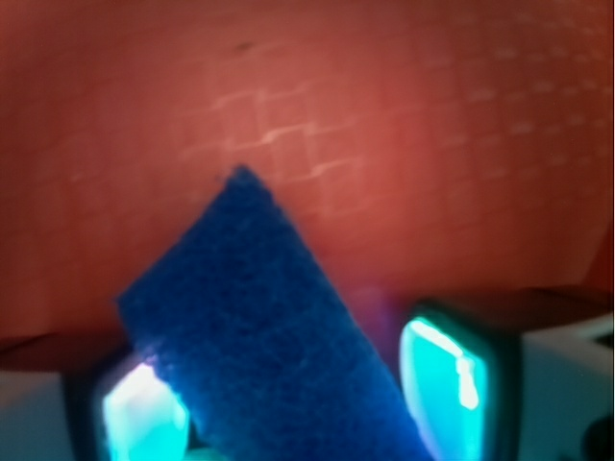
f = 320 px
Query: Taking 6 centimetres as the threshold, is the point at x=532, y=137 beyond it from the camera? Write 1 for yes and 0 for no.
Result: 1
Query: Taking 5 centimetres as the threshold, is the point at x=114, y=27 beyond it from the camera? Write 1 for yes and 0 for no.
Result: 1
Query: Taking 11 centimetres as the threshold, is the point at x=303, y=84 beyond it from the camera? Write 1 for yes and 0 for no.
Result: 0
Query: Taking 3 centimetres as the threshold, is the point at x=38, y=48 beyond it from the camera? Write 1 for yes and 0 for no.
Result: 1
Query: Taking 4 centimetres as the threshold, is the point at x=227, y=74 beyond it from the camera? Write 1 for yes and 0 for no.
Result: 1
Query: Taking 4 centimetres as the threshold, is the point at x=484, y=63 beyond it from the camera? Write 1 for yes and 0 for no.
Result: 1
